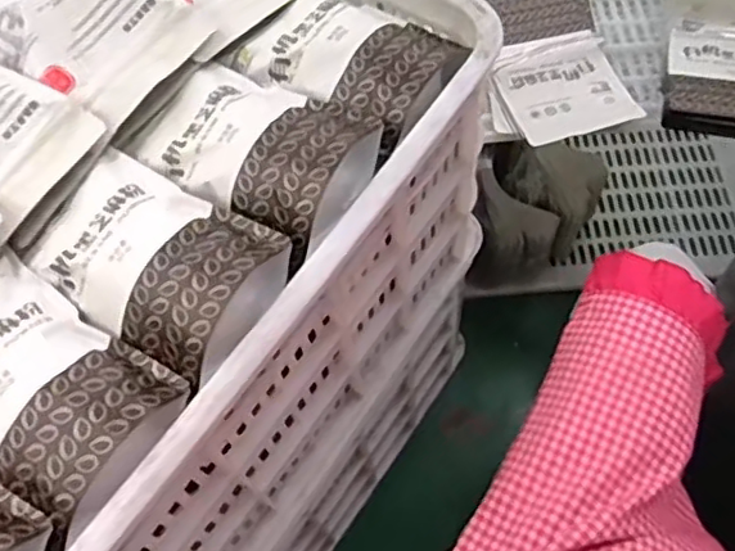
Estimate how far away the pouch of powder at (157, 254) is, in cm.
46.8
